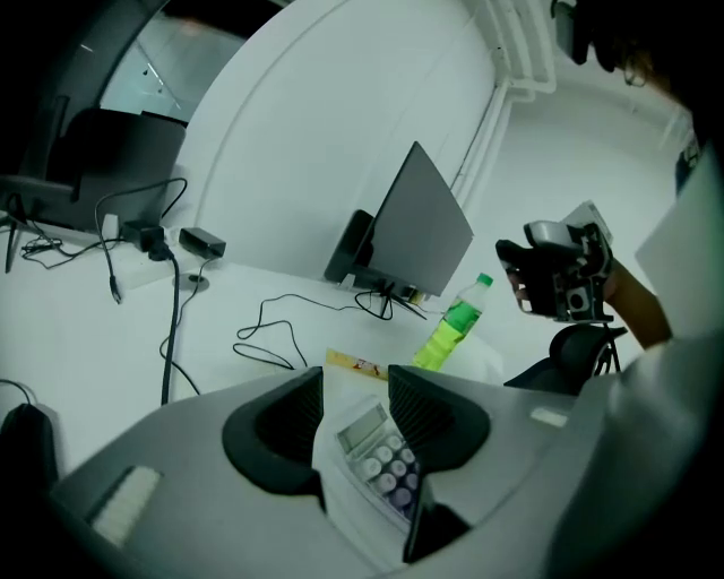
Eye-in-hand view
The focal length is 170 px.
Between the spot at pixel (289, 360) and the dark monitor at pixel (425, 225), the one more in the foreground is the spot at pixel (289, 360).
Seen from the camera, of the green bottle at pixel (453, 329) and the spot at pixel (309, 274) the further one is the spot at pixel (309, 274).
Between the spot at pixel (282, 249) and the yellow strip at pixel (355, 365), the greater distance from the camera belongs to the spot at pixel (282, 249).
